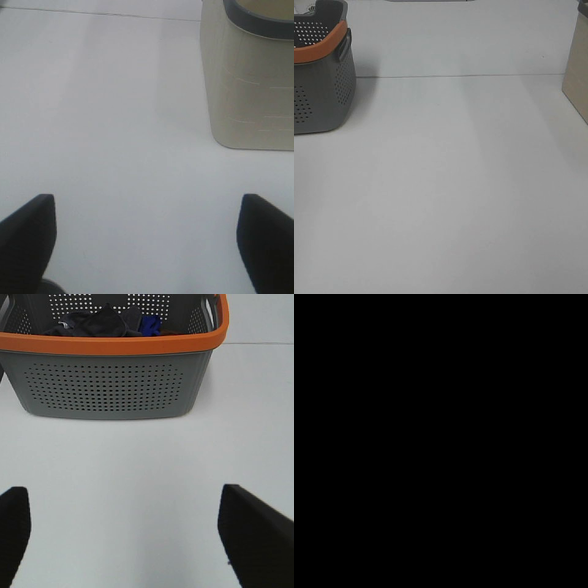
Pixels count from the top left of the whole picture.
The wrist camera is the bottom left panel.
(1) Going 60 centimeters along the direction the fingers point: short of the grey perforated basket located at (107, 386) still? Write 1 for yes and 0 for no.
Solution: 0
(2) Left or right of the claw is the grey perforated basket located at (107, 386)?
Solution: In the photo, the grey perforated basket located at (107, 386) is found to the left of the gripper.
